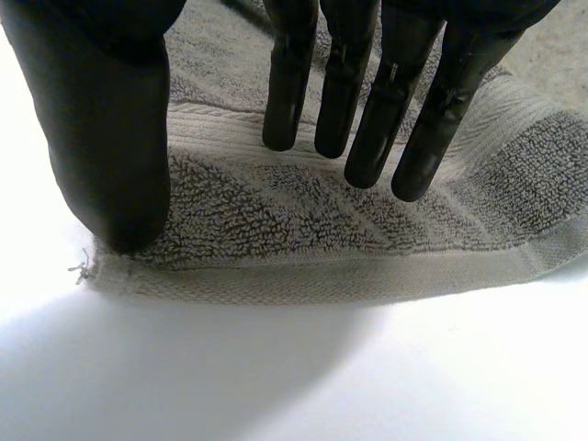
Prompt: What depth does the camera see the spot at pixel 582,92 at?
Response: The camera is 55.3 centimetres from the spot at pixel 582,92.

